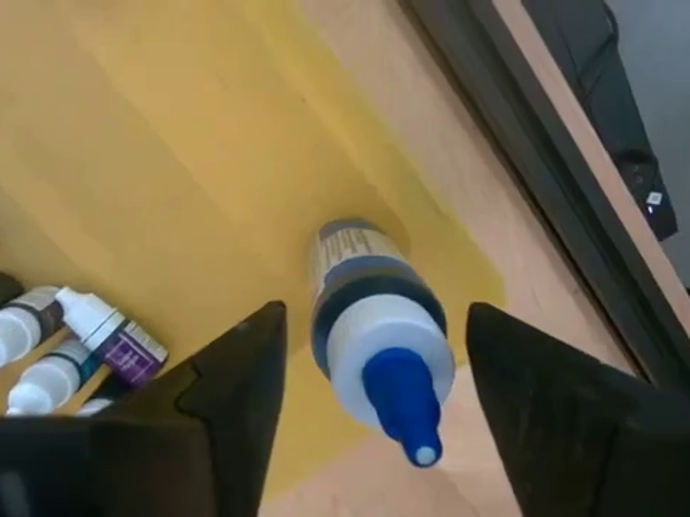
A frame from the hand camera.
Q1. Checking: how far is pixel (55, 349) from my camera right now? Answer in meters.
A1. 0.170

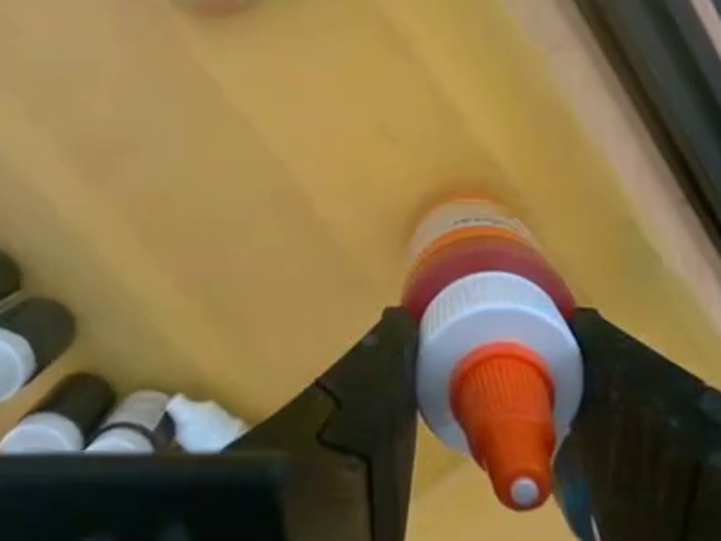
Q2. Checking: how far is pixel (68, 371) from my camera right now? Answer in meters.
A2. 0.188

